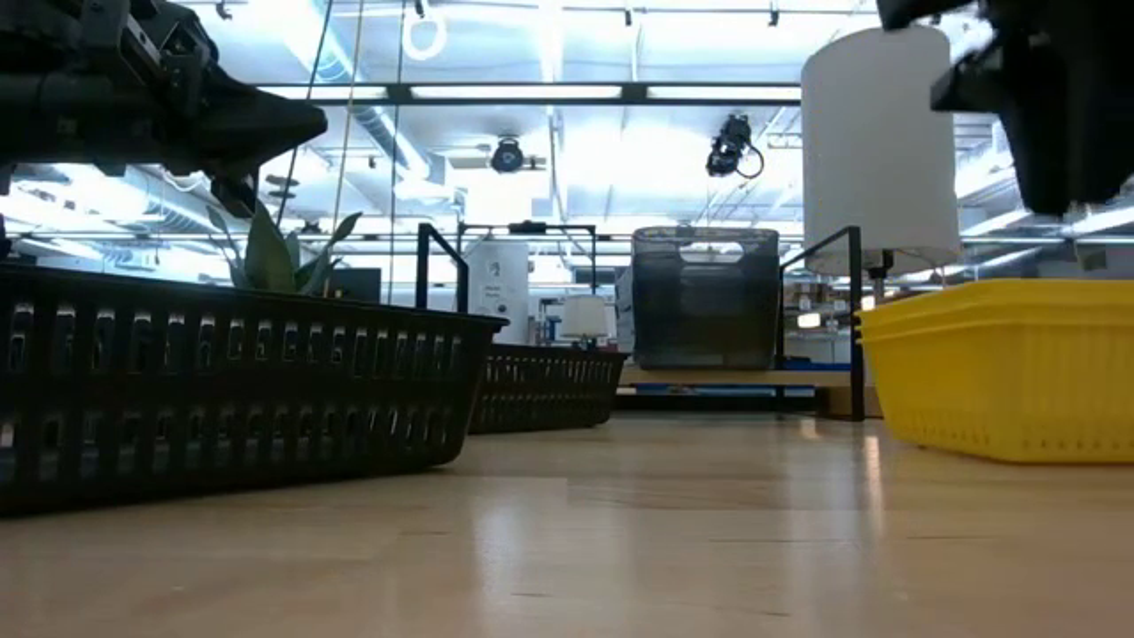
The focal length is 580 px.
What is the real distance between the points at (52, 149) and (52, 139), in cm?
0.8
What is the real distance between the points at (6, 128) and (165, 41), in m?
0.105
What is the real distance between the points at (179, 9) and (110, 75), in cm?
11.3
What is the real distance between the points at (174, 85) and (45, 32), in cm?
10.1
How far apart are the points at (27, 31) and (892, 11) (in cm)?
49.5
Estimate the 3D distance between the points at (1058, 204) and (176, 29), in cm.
51.1
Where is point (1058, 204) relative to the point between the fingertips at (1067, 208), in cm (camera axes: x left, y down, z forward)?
-0.7, -0.4, 1.3
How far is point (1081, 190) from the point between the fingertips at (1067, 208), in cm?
2.0
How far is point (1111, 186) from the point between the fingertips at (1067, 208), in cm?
2.0
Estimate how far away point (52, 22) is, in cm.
36.7
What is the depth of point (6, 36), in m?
0.357
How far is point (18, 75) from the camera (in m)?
0.351
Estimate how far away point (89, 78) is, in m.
0.356
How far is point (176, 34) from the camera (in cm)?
38.6
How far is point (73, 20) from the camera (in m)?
0.380
